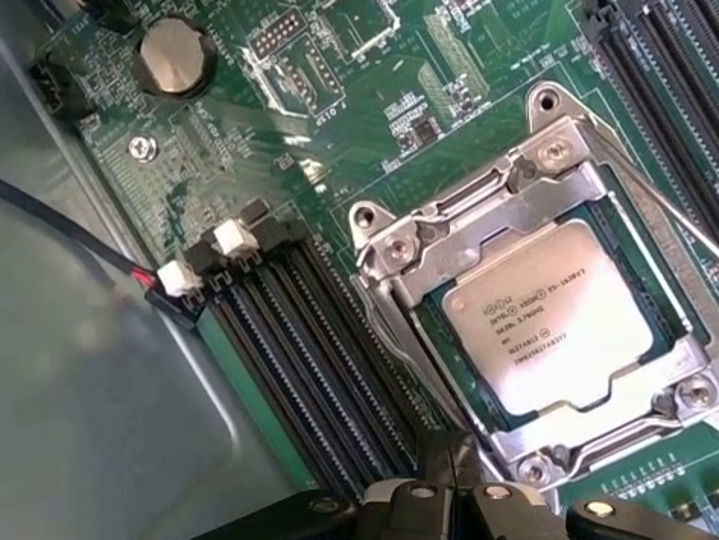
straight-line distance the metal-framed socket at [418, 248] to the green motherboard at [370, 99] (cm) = 4.2
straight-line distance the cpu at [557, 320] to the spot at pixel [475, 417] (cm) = 3.6
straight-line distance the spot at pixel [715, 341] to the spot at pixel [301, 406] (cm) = 11.3
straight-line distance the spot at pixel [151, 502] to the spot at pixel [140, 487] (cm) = 0.4
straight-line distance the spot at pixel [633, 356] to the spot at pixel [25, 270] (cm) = 14.8
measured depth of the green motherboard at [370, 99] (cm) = 16.1
